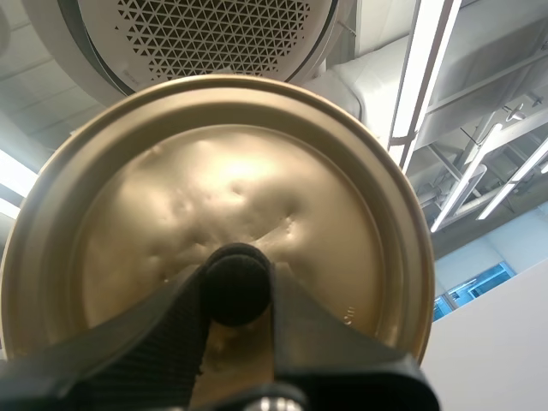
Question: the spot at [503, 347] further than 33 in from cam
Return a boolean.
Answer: False

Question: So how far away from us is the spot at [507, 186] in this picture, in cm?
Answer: 501.9 cm or so.

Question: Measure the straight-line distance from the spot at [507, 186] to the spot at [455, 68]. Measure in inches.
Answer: Roughly 130.7 in.

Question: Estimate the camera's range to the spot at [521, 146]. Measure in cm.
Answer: It's 494.4 cm away.

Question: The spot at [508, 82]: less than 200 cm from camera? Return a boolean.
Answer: False

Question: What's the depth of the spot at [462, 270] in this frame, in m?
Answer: Depth: 5.584 m.

